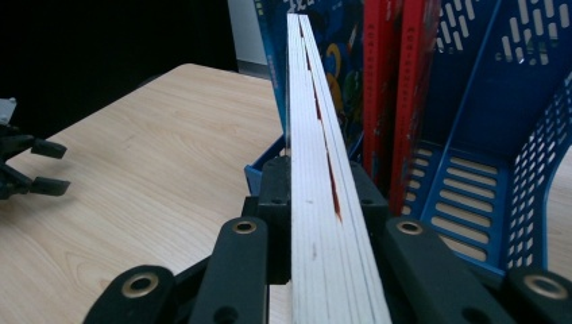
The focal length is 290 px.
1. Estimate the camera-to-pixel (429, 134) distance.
Around 43.3 centimeters.
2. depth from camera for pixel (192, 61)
Its depth is about 172.5 centimeters.
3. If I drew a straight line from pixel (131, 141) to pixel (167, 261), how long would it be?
It comes to 27.0 centimeters.
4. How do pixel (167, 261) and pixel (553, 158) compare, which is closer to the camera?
Pixel (553, 158) is nearer.
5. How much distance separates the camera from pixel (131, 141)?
Around 50.9 centimeters.
